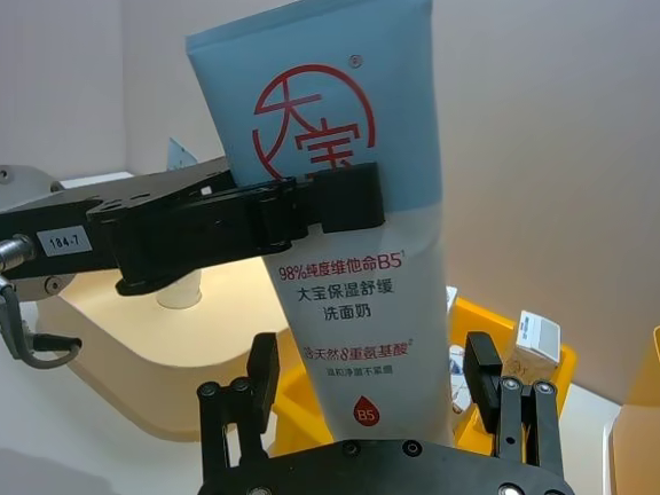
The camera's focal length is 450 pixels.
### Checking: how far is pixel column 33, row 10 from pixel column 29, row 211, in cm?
69.0 cm

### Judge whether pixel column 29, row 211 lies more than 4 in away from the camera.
yes

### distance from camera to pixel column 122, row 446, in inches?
Maybe 13.1 in.

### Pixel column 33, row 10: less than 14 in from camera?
no

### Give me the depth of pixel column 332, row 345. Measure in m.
The camera is 0.157 m from pixel column 332, row 345.

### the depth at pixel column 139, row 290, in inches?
5.1 in or so.

